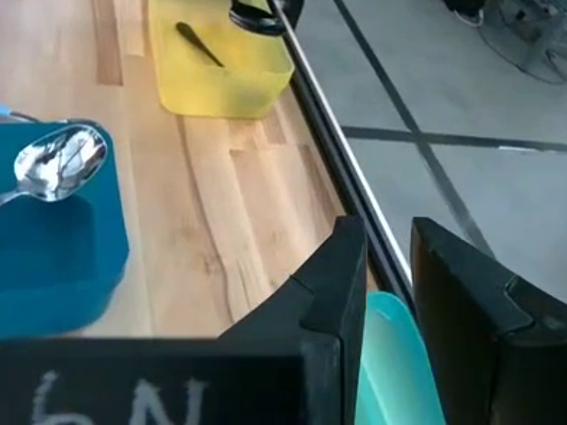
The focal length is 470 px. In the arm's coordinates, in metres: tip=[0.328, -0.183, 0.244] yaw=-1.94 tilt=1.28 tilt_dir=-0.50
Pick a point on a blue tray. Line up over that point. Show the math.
Blue tray: pixel (19, 279)
Going straight down, the gripper lands: below the image
Gap right in the image ≈ -0.145 m
Gap up in the image ≈ 0.113 m
Image right, in the arm's axes = (cos(yaw), sin(yaw)) = (cos(-1.94), sin(-1.94)) = (-0.361, -0.933)
Image up, in the arm's axes = (-sin(yaw), cos(yaw)) = (0.933, -0.361)
Move = gap right × image right + gap up × image up = -0.145 × (-0.361, -0.933) + 0.113 × (0.933, -0.361) = (0.158, 0.094) m
Goal = tip + move = (0.328, -0.183) + (0.158, 0.094) = (0.486, -0.089) m
Distance to move = √(0.158² + 0.094²) = 0.184 m
Lined up before moving (within 0.02 m)? 0.184 ≥ 0.02, so no
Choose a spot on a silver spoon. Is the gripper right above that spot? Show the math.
Silver spoon: pixel (58, 162)
Going straight down, the gripper lands: below the image
Gap right in the image ≈ -0.145 m
Gap up in the image ≈ 0.162 m
Image right, in the arm's axes = (cos(yaw), sin(yaw)) = (cos(-1.94), sin(-1.94)) = (-0.361, -0.933)
Image up, in the arm's axes = (-sin(yaw), cos(yaw)) = (0.933, -0.361)
Move = gap right × image right + gap up × image up = -0.145 × (-0.361, -0.933) + 0.162 × (0.933, -0.361) = (0.203, 0.077) m
Goal = tip + move = (0.328, -0.183) + (0.203, 0.077) = (0.531, -0.106) m
Distance to move = √(0.203² + 0.077²) = 0.217 m
Lined up (within 0.02 m)? 0.217 ≥ 0.02, so no
